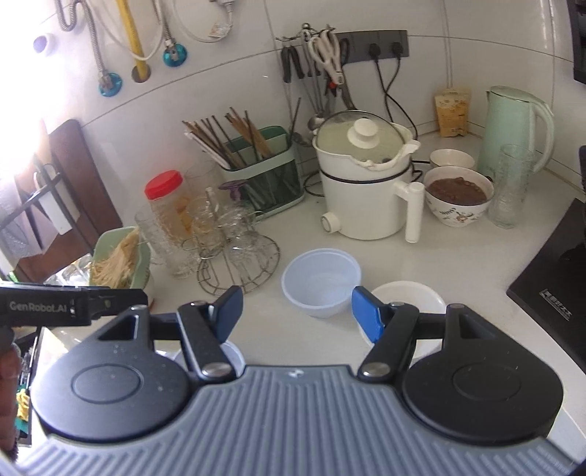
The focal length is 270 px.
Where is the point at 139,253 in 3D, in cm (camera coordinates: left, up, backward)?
(26.5, -4.4, -39.8)

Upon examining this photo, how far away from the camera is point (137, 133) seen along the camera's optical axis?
0.50 metres

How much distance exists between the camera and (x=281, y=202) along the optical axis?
62.0 centimetres

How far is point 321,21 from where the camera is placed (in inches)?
20.64

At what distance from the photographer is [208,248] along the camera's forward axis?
0.56 m

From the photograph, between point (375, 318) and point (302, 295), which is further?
point (302, 295)

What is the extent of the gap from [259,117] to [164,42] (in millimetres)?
289

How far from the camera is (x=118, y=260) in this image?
0.37 m

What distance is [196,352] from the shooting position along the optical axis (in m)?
0.06

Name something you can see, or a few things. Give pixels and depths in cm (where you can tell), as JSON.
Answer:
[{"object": "translucent plastic bowl", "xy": [321, 282], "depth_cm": 44.4}, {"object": "white ceramic bowl", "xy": [407, 295], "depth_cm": 34.9}, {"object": "black stove", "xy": [549, 278]}]

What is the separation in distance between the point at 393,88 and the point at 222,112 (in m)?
0.49

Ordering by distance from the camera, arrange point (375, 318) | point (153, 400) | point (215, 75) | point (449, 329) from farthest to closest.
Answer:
1. point (215, 75)
2. point (375, 318)
3. point (449, 329)
4. point (153, 400)

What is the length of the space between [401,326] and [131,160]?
635 mm

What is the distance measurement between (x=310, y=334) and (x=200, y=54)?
0.58m

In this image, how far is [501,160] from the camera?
0.40m

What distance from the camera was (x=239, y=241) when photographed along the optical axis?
16.62 inches

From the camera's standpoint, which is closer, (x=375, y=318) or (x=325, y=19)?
(x=375, y=318)

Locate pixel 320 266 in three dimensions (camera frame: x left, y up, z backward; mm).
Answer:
(-38, -65, -445)
